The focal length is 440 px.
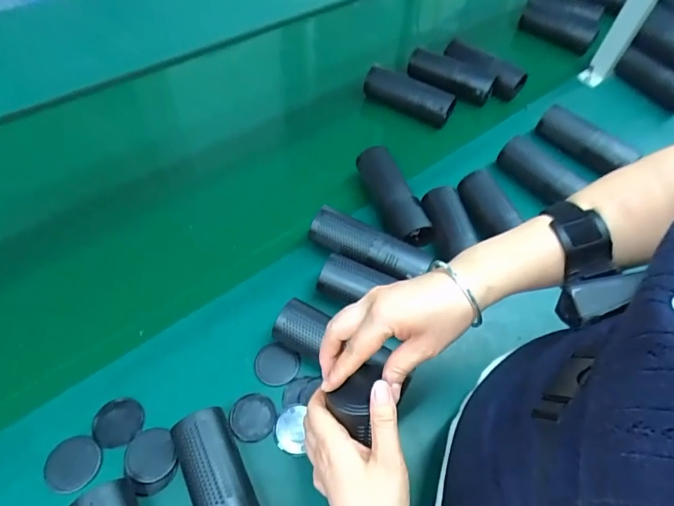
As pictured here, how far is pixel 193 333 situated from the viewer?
532 millimetres

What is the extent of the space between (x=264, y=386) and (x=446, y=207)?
338 millimetres

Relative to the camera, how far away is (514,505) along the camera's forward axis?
0.919 ft

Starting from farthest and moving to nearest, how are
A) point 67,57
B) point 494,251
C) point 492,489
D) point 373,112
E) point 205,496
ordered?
1. point 67,57
2. point 373,112
3. point 205,496
4. point 494,251
5. point 492,489

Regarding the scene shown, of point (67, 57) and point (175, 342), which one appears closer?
point (175, 342)

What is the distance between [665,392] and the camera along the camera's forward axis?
0.498 ft

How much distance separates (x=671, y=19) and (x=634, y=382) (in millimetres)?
1066

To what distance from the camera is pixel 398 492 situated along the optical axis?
0.296 metres

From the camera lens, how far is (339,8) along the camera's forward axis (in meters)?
1.254

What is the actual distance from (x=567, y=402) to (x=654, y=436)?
12.0cm

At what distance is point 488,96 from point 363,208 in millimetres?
403

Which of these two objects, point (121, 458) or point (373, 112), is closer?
point (121, 458)

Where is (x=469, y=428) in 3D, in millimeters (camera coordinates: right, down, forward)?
(110, 146, 363)

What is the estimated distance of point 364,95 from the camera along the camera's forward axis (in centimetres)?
83.1

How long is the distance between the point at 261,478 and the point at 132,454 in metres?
0.133

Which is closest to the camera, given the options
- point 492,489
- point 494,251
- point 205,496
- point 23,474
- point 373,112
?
point 492,489

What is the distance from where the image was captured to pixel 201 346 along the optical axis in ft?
1.721

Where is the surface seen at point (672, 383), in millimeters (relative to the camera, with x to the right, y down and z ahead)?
(117, 45, 152)

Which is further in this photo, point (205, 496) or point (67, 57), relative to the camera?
point (67, 57)

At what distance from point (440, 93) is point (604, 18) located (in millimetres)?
576

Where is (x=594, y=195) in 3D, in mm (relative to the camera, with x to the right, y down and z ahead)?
(204, -45, 346)

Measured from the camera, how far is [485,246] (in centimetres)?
36.0

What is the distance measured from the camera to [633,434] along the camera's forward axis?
0.151 m
